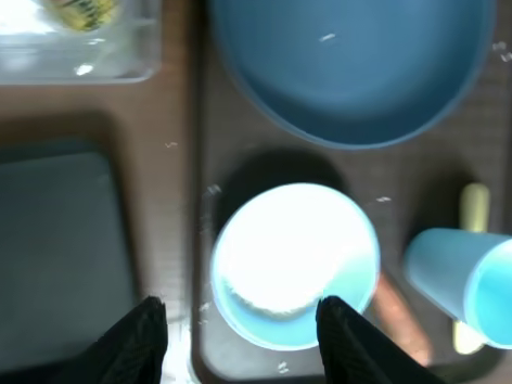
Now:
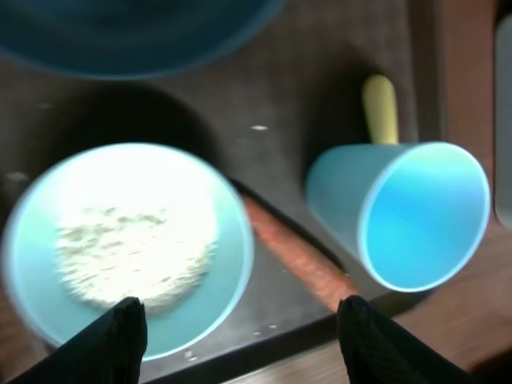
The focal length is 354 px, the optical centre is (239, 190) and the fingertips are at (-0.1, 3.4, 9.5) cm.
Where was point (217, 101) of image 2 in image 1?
[361, 173]
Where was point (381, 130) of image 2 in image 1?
[473, 224]
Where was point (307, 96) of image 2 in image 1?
[421, 185]
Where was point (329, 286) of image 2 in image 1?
[413, 335]
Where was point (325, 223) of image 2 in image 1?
[425, 282]
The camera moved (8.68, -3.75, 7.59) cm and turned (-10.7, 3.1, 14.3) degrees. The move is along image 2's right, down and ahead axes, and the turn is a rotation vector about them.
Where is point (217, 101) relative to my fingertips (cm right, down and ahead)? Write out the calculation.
Same point in image 1: (361, 173)
Lens distortion: small
Without the rotation = (361, 173) rotated by (10.7, -3.1, -14.3) degrees = (328, 79)
Shift in x = 328 - 217 = 111 px
Pixels from centre = 328 - 239 = 89 px
Depth = (focal length * move right - pixels from centre * move ahead) / shift = (354 * 8.68 - 89 * 7.59) / 111 = (3072.72 - 675.51) / 111 = 2397.21 / 111 = 21.6 cm
Right of the camera = (x - centre x) * depth / focal length = (217 - 239) * 21.6 / 354 = -1.3 cm
Down from the camera = (y - centre y) * depth / focal length = (101 - 190) * 21.6 / 354 = -5.4 cm
From the fingertips = (right, down, depth) - fingertips = (-1.3, -5.4, 21.6) - (-0.1, 3.4, 9.5) = (-1.2, -8.8, 12.1) cm
Would closing now pinch that exact spot? no
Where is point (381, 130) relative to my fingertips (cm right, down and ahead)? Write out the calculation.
Same point in image 1: (473, 224)
Lens distortion: small
Without the rotation = (473, 224) rotated by (10.7, -3.1, -14.3) degrees = (443, 103)
Shift in x = 443 - 381 = 62 px
Pixels from centre = 443 - 239 = 204 px
Depth = (focal length * move right - pixels from centre * move ahead) / shift = (354 * 8.68 - 204 * 7.59) / 62 = (3072.72 - 1548.36) / 62 = 1524.36 / 62 = 24.6 cm
Right of the camera = (x - centre x) * depth / focal length = (381 - 239) * 24.6 / 354 = 9.9 cm
Down from the camera = (y - centre y) * depth / focal length = (130 - 190) * 24.6 / 354 = -4.2 cm
From the fingertips = (right, down, depth) - fingertips = (9.9, -4.2, 24.6) - (-0.1, 3.4, 9.5) = (10.0, -7.6, 15.1) cm
Would closing now pinch that exact spot? no
